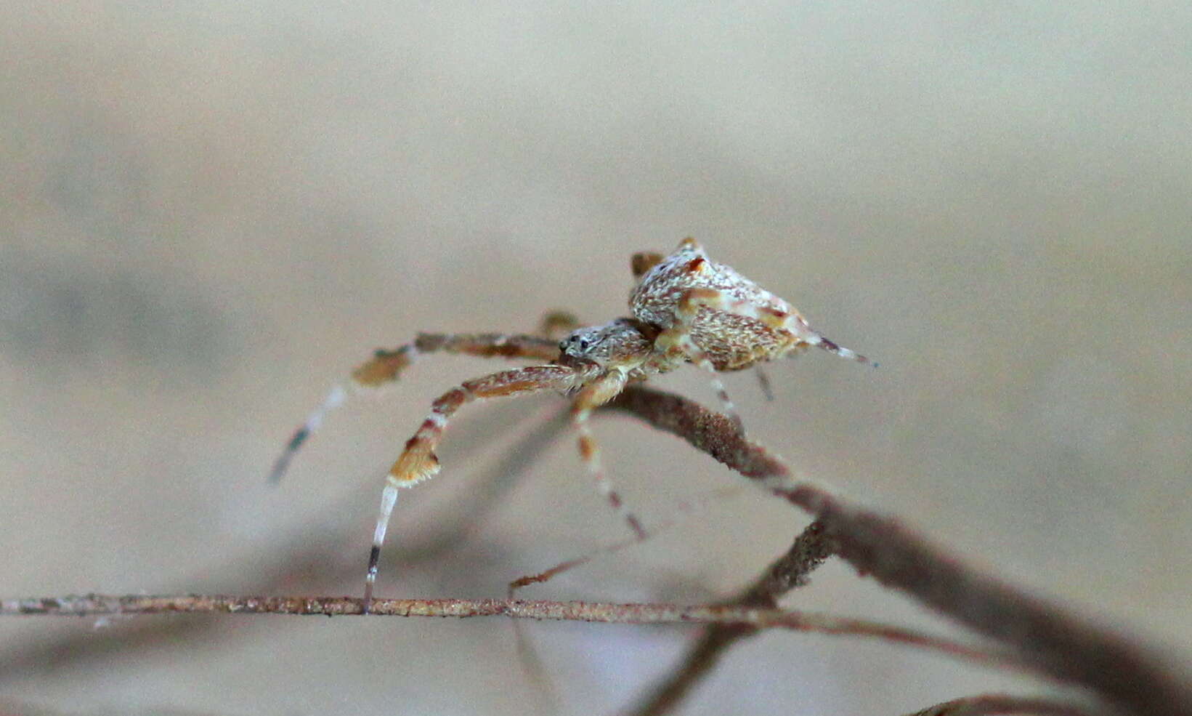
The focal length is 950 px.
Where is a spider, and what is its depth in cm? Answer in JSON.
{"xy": [595, 363], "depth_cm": 1.9}
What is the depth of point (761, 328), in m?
0.018
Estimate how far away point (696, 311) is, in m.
0.018
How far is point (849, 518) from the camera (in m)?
0.012
